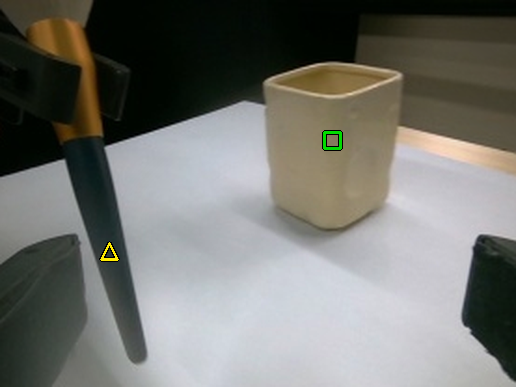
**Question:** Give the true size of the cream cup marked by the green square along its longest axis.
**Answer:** About 13.8 centimeters

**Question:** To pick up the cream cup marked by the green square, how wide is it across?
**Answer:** About 9.5 centimeters

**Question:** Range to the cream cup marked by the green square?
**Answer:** About 27.2 centimeters

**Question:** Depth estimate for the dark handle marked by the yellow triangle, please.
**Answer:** About 16.9 centimeters

